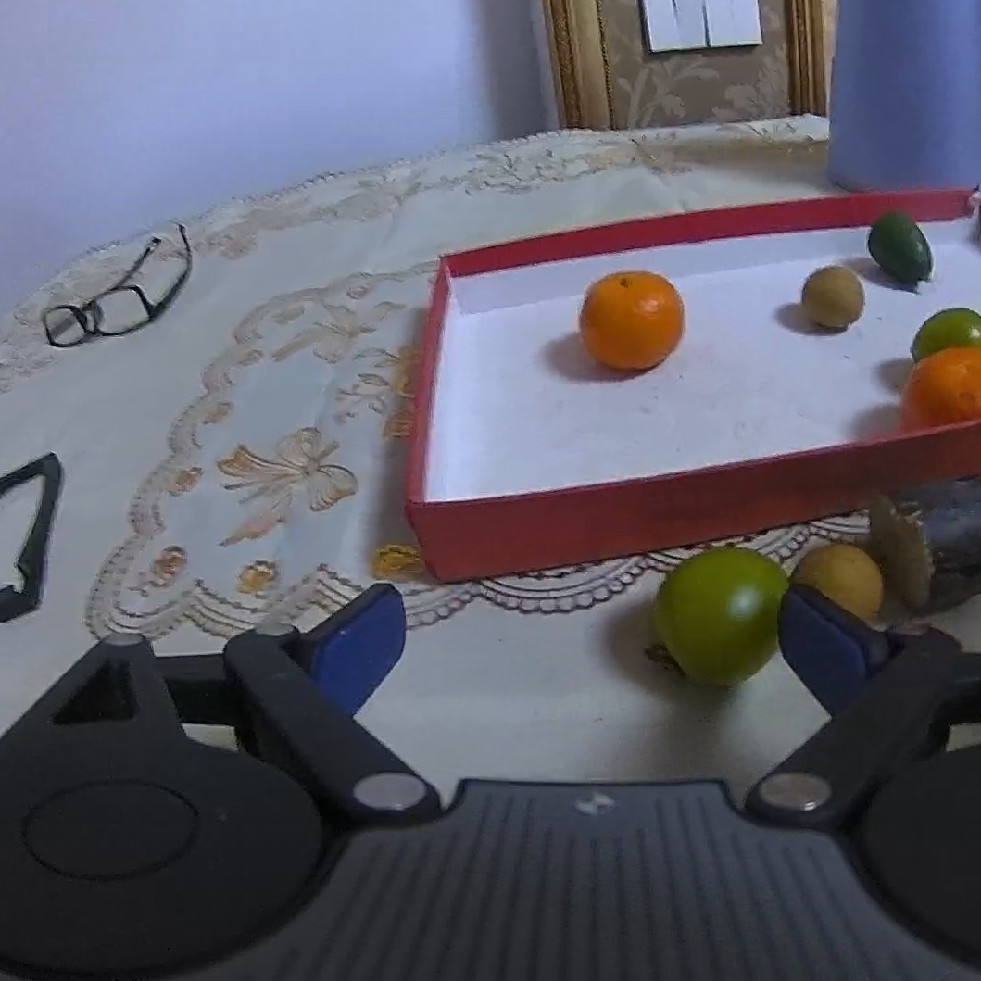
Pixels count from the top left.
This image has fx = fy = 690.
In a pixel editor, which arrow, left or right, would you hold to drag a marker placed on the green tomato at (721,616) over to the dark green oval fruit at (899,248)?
right
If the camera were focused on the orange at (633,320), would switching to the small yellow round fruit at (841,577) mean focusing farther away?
no
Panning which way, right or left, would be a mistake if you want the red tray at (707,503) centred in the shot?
left
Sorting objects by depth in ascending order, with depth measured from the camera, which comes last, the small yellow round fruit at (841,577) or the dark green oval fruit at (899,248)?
the dark green oval fruit
